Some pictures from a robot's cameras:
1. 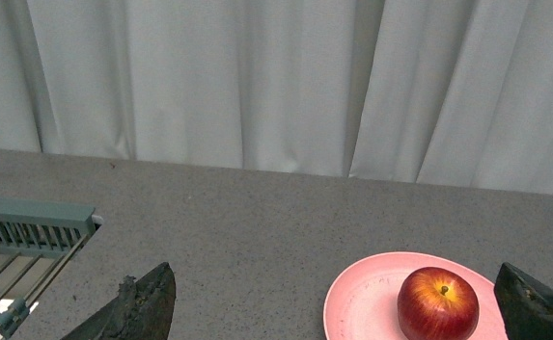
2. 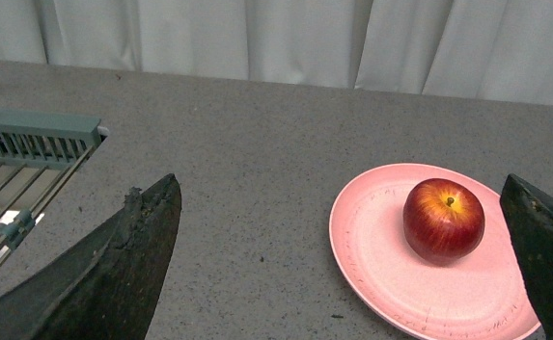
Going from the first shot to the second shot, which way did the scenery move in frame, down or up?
Up.
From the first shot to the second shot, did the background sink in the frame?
No.
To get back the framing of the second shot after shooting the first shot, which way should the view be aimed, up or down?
Down.
